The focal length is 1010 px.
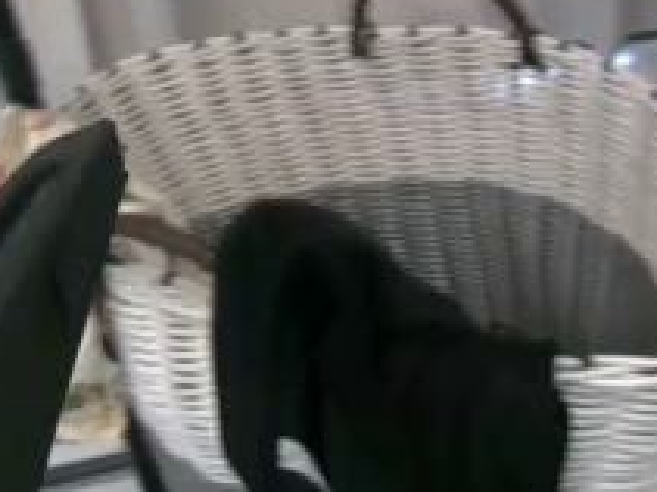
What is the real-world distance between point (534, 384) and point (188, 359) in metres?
0.20

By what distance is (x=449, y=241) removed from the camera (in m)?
0.85

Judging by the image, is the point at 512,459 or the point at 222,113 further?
the point at 222,113

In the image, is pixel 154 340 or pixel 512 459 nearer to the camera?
pixel 512 459

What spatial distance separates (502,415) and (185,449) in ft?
0.76

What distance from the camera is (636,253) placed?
0.71 metres

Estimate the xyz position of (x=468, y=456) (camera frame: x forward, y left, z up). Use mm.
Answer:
(461, -65, -95)

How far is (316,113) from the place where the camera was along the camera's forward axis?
80.2 cm

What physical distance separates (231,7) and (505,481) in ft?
3.82

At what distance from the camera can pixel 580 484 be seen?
1.708 ft

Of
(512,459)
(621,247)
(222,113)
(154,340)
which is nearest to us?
(512,459)

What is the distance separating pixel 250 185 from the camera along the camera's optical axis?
850 millimetres

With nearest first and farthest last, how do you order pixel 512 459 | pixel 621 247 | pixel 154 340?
pixel 512 459 < pixel 154 340 < pixel 621 247

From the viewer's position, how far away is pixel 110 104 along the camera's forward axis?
78.5cm

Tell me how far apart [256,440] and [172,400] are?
126mm

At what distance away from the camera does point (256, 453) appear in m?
0.48

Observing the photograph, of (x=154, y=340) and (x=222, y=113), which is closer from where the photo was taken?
(x=154, y=340)

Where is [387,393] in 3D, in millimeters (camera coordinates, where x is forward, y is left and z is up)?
(462, -28, -66)

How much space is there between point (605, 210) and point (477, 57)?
14.4 centimetres

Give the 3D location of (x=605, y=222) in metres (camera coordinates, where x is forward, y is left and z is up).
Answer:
(0.727, -0.204, 0.017)

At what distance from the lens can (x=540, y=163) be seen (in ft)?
2.46

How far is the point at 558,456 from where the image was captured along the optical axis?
18.32 inches

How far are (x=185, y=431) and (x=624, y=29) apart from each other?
1214 mm
